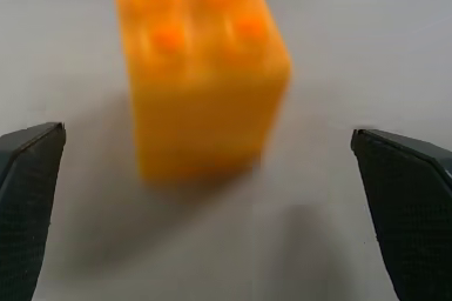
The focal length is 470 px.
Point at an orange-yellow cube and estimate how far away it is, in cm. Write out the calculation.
Pixel: (201, 67)
Edges: (128, 80), (288, 58)
Size in the image = sqrt((288 - 128)^2 + (80 - 58)^2) = 162 px
Real size ≈ 3.2 cm
Depth = focal length * real size / size in the image = 470 * 3.2 / 162 = 9.3 cm
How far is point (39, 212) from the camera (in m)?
0.083
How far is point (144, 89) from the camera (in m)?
0.089
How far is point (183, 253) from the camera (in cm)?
10.3
